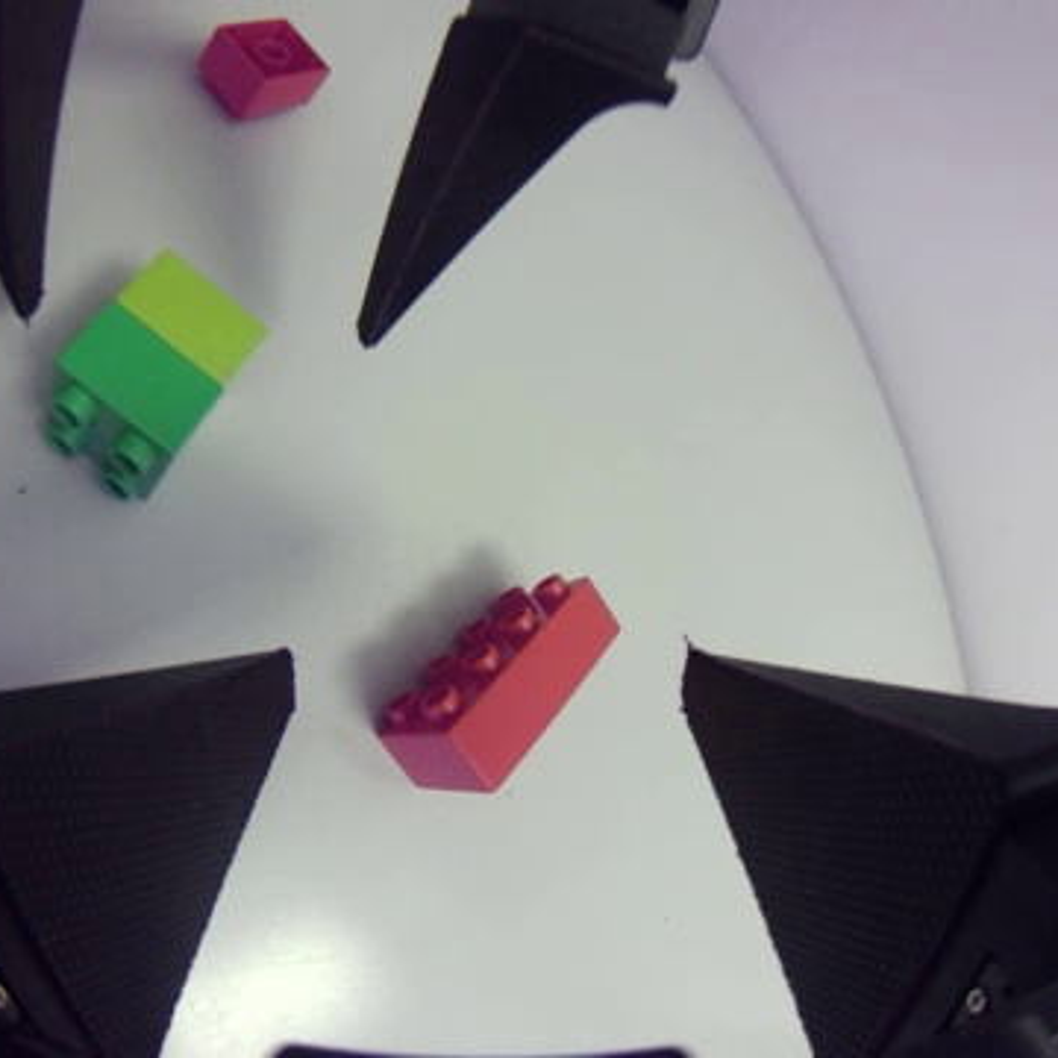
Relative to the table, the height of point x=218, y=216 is zero centimetres.
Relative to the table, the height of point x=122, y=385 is three centimetres.
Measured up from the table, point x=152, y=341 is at three centimetres.
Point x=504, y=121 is ten centimetres above the table.
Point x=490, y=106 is ten centimetres above the table.
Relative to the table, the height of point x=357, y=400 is zero centimetres.
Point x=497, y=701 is three centimetres above the table.
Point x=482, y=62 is ten centimetres above the table.
